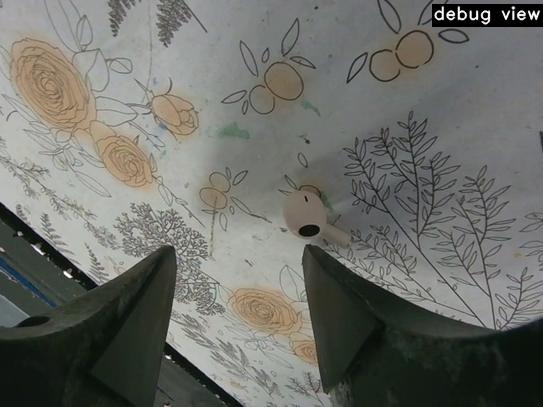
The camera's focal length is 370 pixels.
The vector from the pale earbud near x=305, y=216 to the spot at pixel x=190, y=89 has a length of 5.9 centimetres.
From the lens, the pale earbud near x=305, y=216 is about 12.8 centimetres away.
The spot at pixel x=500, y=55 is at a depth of 9.4 centimetres.
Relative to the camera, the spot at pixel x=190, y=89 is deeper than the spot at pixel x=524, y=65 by 3.1 centimetres.
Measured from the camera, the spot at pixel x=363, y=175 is 12.7 centimetres away.
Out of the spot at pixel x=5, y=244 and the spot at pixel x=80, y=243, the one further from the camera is the spot at pixel x=5, y=244.
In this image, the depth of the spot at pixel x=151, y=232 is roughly 18.4 centimetres.
